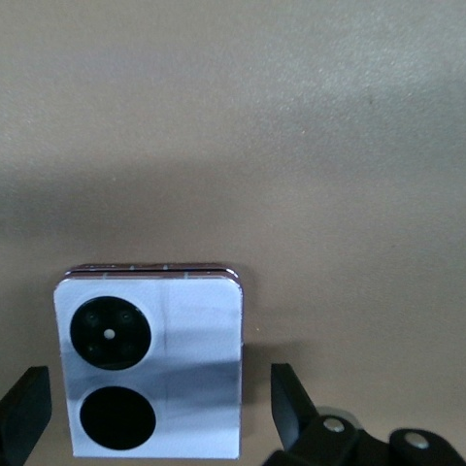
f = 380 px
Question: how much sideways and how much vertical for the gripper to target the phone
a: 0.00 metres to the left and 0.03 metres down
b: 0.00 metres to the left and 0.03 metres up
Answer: b

